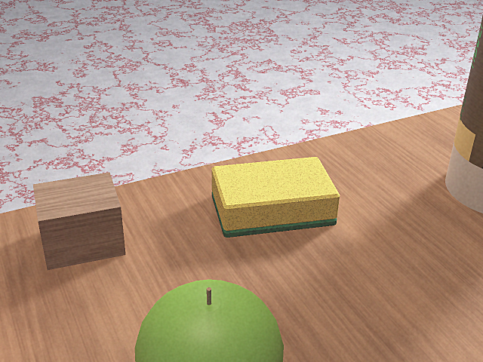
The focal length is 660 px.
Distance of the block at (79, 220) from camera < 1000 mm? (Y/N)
Y
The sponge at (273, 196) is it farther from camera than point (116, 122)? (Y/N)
N
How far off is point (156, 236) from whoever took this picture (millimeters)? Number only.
511
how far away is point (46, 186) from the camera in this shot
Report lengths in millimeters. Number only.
486
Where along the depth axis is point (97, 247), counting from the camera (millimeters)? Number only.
480
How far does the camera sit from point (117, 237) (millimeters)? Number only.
480
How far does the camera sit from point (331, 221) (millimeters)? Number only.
523
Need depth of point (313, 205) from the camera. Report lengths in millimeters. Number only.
510
